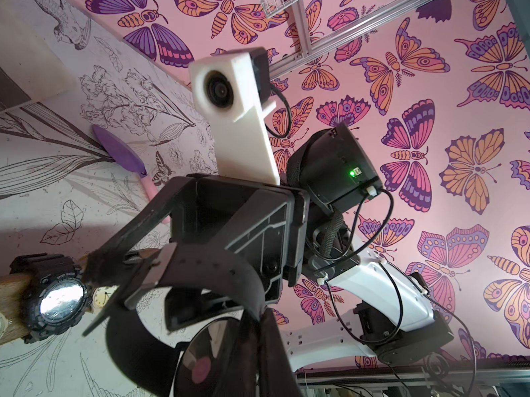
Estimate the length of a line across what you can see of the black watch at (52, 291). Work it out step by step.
Actual size ~ 7.4 cm
Endpoints: (44, 253), (61, 333)
Size in pixels = sqrt((61 - 44)**2 + (333 - 253)**2) = 82 px
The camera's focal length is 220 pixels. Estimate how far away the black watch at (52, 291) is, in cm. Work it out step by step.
Distance = focal length * actual size / size in pixels = 220 * 7.4 / 82 = 19.9 cm
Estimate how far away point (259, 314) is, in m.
0.083
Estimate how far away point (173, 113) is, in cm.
63.7
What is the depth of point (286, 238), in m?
0.140
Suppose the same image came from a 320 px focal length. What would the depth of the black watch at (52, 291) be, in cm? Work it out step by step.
Distance = focal length * actual size / size in pixels = 320 * 7.4 / 82 = 28.9 cm
